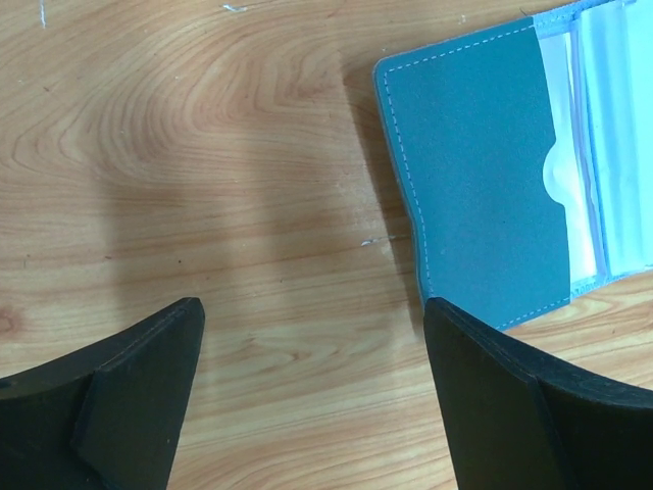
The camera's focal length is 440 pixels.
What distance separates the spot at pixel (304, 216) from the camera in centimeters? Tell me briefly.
Looks like 15.1 cm.

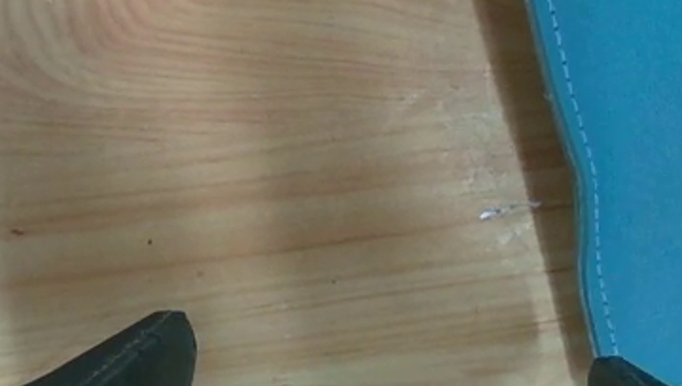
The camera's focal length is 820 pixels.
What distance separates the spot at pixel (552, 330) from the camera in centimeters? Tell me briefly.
Looks like 16.5 cm.

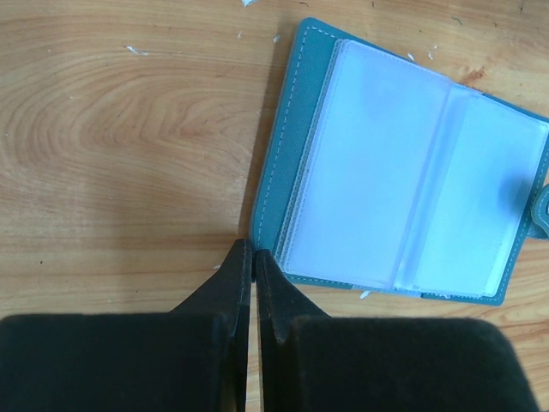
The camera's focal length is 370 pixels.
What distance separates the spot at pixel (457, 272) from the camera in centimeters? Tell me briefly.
Looks like 19.0 cm.

